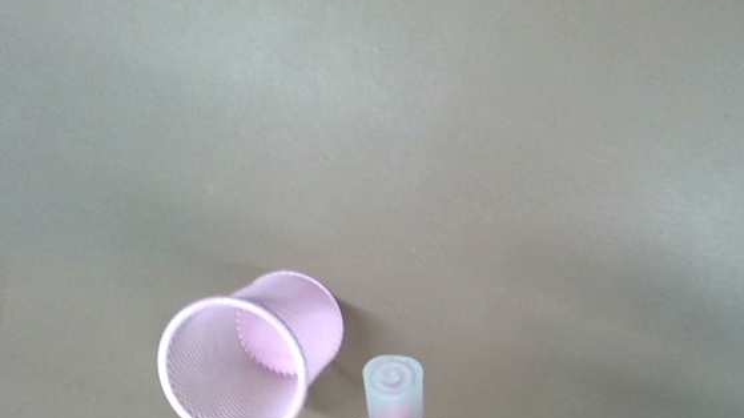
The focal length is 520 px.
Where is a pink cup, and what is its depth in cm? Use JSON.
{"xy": [241, 357], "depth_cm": 38.0}
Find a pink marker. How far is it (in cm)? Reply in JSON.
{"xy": [391, 376], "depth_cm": 13.5}
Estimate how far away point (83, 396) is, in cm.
42.1
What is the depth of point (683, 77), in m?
0.331
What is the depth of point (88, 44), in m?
0.360
